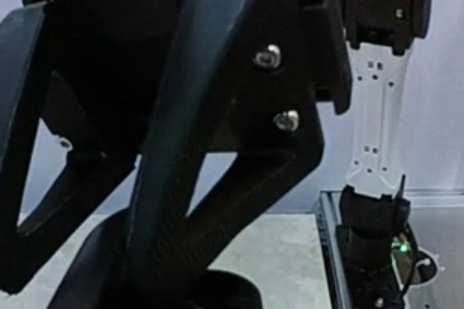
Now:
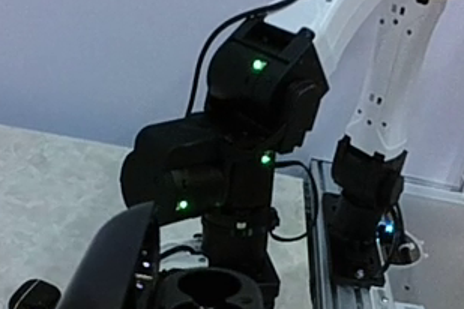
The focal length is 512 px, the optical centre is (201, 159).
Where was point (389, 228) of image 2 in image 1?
[404, 248]
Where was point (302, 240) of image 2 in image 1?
[321, 277]
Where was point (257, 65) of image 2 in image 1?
moved
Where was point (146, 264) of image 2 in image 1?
on the gripper
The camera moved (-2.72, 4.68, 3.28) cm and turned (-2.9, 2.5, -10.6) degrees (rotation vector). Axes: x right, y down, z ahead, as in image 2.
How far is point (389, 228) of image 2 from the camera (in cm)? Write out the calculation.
In image 1: (404, 248)
Lens distortion: too large to triangulate
Estimated depth ≈ 67.6 cm
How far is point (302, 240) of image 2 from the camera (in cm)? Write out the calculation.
In image 1: (321, 277)
Lens distortion: too large to triangulate
Estimated depth ≈ 65.4 cm
